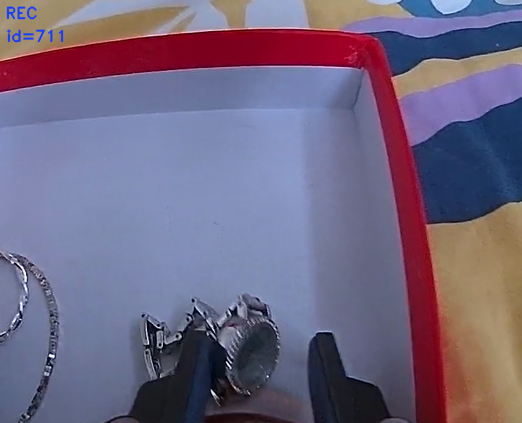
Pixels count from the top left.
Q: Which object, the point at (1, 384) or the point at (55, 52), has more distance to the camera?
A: the point at (55, 52)
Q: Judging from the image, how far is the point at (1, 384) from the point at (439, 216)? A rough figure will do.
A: 166 mm
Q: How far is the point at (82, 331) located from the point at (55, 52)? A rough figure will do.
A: 106 mm
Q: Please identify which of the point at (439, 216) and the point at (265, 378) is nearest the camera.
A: the point at (265, 378)
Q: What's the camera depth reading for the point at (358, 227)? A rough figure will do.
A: 149 mm
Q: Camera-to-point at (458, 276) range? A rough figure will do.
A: 138 mm
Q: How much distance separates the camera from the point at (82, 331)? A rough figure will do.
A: 136 mm
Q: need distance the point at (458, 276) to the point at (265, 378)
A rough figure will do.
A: 72 mm
